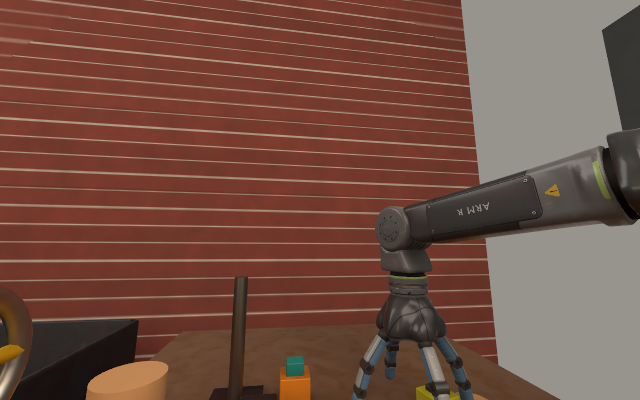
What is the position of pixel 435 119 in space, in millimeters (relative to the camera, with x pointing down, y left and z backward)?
(-443, -635, -1431)

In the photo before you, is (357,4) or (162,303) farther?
(357,4)

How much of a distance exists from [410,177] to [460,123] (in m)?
0.45

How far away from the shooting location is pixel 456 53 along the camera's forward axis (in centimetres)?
152.8

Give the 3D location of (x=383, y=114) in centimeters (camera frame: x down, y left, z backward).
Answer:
(-45.7, -33.9, -139.0)

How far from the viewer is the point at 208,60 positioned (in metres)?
1.30

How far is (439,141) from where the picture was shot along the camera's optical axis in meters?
1.41

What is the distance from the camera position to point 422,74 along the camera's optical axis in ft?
4.82

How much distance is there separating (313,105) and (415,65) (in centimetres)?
65.0

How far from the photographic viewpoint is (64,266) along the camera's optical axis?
1059mm

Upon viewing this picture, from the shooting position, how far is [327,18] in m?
1.44

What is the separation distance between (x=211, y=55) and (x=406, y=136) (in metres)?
1.08

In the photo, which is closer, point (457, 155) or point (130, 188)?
point (130, 188)

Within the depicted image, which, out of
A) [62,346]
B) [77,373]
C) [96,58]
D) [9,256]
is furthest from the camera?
[96,58]

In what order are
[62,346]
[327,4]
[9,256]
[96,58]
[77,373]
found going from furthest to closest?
[327,4]
[96,58]
[9,256]
[62,346]
[77,373]

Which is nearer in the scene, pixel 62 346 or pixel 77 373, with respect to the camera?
pixel 77 373

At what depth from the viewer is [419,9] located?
1544mm

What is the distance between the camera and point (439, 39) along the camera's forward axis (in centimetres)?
152.8

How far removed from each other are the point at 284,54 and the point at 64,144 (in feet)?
3.58

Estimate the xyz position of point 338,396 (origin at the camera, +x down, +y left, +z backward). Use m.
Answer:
(0.354, -0.033, -0.468)

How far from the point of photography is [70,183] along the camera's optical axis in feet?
3.65

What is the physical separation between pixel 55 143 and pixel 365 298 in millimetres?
1536

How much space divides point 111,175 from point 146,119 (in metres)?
0.29
